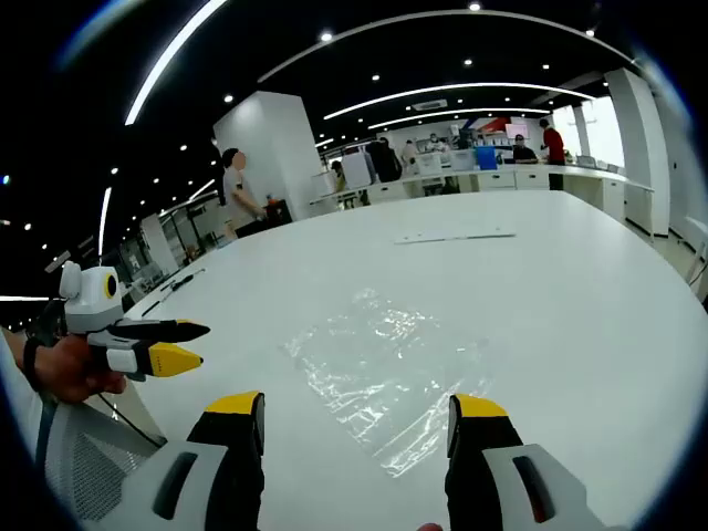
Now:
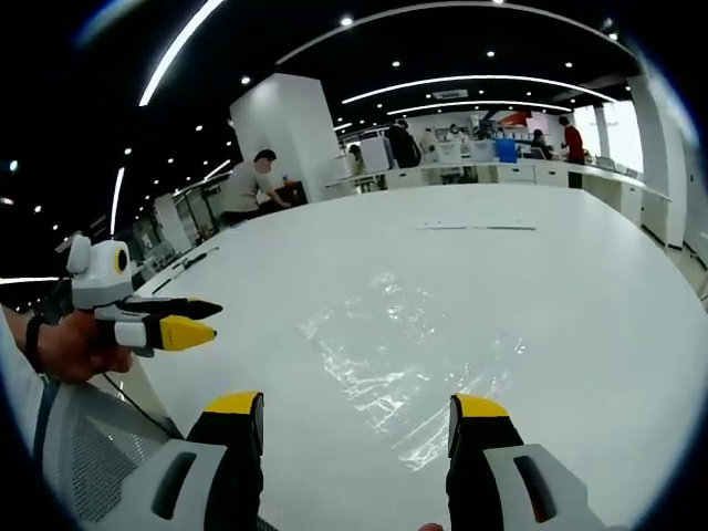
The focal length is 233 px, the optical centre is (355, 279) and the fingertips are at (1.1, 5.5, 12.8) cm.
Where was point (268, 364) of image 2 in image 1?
[254, 382]
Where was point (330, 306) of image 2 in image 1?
[313, 324]
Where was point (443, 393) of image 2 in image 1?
[421, 402]
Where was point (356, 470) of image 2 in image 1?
[340, 478]
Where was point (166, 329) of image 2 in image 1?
[155, 356]
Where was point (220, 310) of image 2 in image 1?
[208, 331]
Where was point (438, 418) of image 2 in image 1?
[416, 426]
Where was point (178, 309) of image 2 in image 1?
[167, 333]
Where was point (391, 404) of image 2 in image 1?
[371, 415]
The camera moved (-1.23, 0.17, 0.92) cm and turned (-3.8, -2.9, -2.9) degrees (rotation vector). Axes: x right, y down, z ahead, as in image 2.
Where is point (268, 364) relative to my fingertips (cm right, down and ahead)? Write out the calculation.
Match in image 1: (254, 382)
Lens distortion: too large to triangulate
Depth ≈ 26.1 cm
Right of the camera ≈ -10.8 cm
Down from the camera ≈ 10.5 cm
Offset = (right, down, depth) - fingertips = (-10.8, 10.5, 26.1) - (1.1, 5.5, 12.8) = (-11.9, 5.0, 13.3) cm
If I closed now, would that point be between the fingertips? no
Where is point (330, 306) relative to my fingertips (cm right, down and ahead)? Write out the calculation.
Match in image 1: (313, 324)
Lens distortion: small
With the camera's turn undone = (313, 324) rotated by (3.8, 2.9, 2.9) degrees = (324, 306)
Disparity in x = 324 - 330 = -6 px, too small to triangulate
Depth ≈ 34.4 cm
Right of the camera = (x - centre x) · depth / focal length = (330 - 355) · 34.4 / 233 = -3.7 cm
Down from the camera = (y - centre y) · depth / focal length = (306 - 279) · 34.4 / 233 = 4.0 cm
Offset = (right, down, depth) - fingertips = (-3.7, 4.0, 34.4) - (1.1, 5.5, 12.8) = (-4.8, -1.5, 21.6) cm
If I closed now, would that point be between the fingertips? no
